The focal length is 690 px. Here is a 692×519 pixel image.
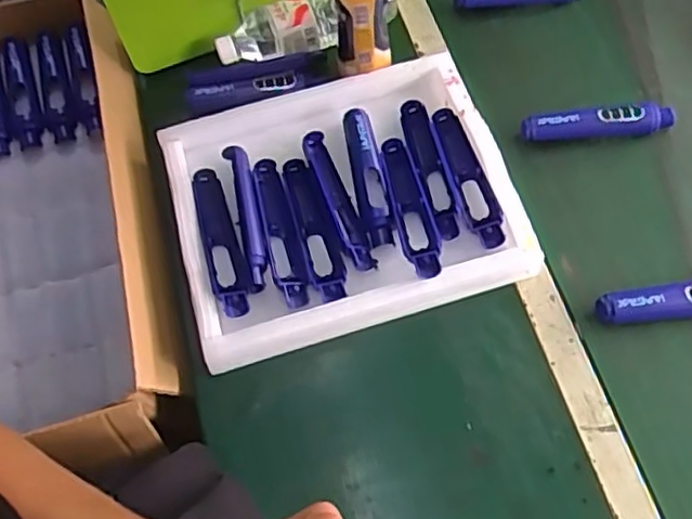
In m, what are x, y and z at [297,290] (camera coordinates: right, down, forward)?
(-0.050, 0.032, 0.704)

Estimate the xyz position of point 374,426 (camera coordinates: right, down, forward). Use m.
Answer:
(0.028, 0.165, 0.680)

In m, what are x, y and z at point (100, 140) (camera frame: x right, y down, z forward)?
(-0.314, -0.152, 0.880)

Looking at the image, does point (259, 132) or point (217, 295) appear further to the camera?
point (259, 132)

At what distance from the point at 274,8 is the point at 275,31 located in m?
0.03

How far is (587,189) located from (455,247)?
0.19m

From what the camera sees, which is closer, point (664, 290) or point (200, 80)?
point (664, 290)

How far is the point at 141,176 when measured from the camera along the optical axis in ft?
2.76

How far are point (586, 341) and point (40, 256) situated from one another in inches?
24.25

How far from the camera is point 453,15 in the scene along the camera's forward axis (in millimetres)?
899

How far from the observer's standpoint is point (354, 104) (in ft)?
2.64

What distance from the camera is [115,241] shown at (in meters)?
0.80

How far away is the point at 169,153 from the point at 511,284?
410 millimetres

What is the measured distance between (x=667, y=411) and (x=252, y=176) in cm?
48.9

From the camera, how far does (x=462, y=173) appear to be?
0.76m

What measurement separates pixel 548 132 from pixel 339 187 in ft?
0.81

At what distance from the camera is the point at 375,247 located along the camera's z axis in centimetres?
72.8

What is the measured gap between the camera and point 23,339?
0.76 meters

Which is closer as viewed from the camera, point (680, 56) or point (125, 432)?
point (125, 432)

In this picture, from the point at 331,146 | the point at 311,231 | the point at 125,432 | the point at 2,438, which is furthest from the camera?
the point at 331,146

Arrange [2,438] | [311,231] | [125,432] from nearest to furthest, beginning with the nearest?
[2,438]
[125,432]
[311,231]

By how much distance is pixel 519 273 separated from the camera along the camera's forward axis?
2.291 feet

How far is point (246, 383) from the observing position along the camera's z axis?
2.311 feet
